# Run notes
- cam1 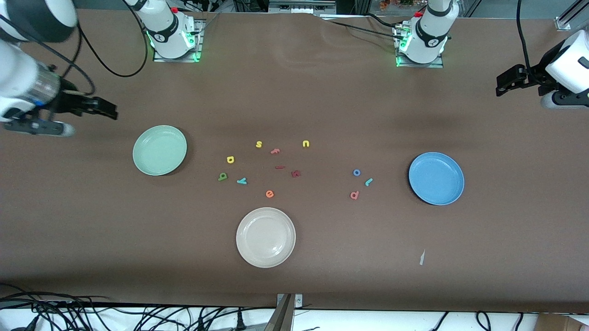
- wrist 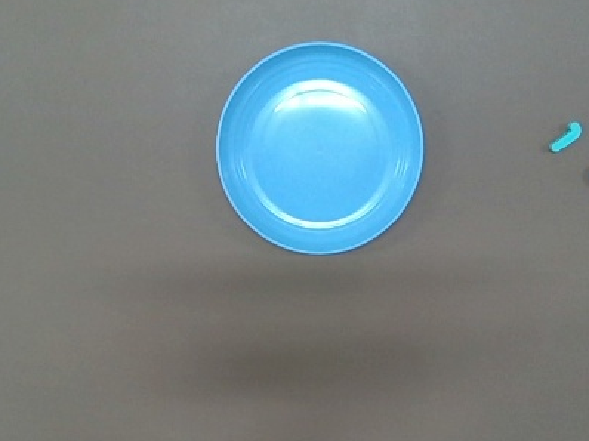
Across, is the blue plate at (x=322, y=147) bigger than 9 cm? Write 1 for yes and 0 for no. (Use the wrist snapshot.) 1
